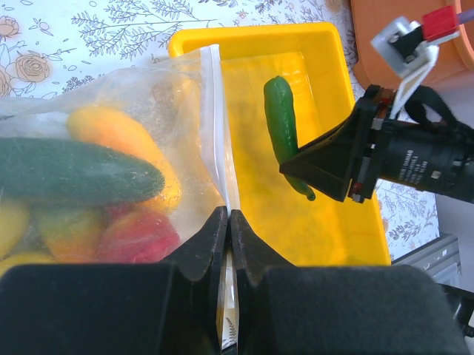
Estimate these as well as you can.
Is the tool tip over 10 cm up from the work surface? Yes.
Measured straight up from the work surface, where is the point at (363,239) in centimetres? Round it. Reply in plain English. It's 4 cm up.
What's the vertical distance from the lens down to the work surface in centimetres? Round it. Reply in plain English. The camera is at 33 cm.
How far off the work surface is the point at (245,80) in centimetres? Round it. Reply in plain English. It's 0 cm up.
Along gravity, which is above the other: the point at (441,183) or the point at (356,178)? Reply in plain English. It's the point at (441,183).
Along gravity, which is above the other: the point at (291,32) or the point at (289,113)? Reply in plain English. The point at (289,113) is higher.
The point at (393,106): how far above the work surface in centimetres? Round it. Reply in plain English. Its height is 18 cm.
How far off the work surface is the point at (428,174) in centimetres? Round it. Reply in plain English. Its height is 20 cm.
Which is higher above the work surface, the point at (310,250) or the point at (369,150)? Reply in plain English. The point at (369,150) is higher.
